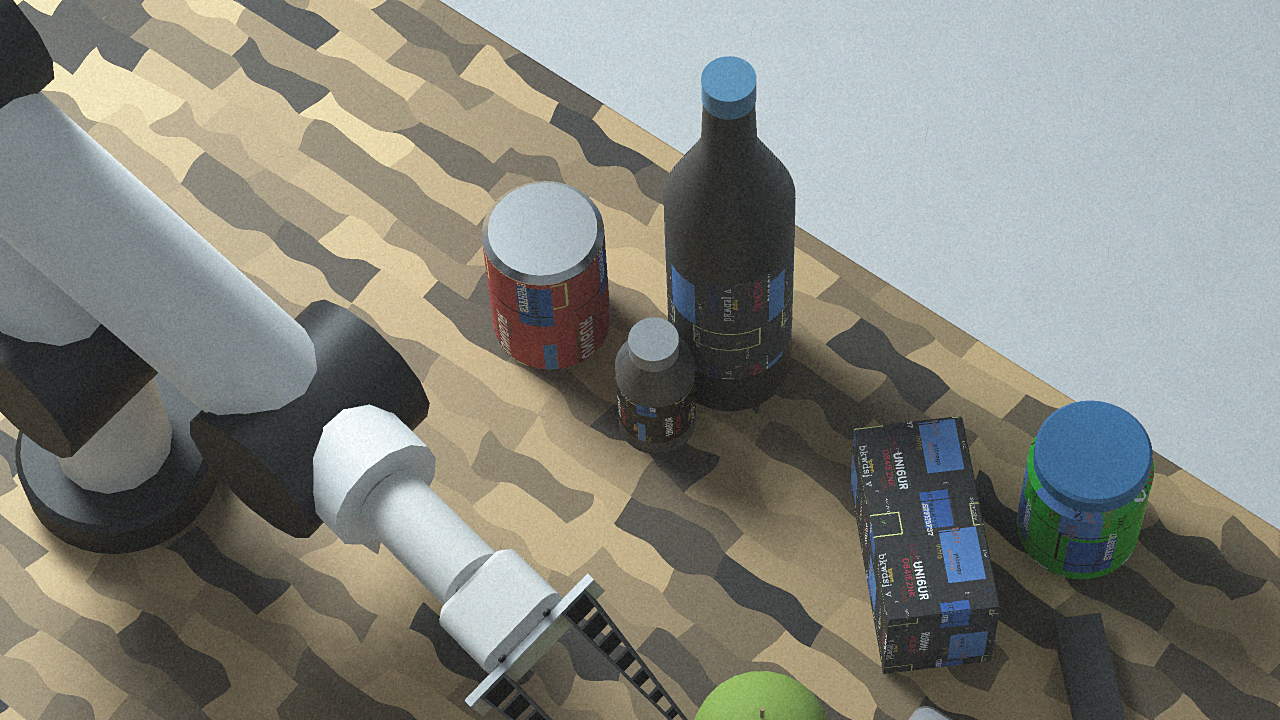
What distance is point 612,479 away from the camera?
182.2 centimetres

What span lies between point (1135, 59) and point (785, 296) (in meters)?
1.184

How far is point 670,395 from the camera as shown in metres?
1.770

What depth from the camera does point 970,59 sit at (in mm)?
2855

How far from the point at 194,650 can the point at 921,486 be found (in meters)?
0.444

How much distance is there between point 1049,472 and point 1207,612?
14.8cm

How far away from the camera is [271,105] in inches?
77.55

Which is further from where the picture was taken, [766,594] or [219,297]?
[766,594]

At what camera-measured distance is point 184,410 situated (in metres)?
1.815

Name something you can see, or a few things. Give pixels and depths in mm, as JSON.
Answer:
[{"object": "jar", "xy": [1085, 490], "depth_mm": 1696}, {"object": "can", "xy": [547, 274], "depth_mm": 1768}]

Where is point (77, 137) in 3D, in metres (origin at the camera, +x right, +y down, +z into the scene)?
(-0.296, -0.117, 1.564)

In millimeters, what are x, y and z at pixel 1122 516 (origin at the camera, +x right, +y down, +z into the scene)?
(278, 90, 1709)

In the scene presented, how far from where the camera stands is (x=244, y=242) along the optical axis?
6.287 ft

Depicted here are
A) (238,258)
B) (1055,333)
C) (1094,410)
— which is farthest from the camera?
(1055,333)

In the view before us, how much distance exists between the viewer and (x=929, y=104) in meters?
2.831

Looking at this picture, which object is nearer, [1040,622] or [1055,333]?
[1040,622]

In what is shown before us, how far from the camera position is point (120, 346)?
1667 millimetres

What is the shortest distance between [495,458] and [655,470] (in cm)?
9.9
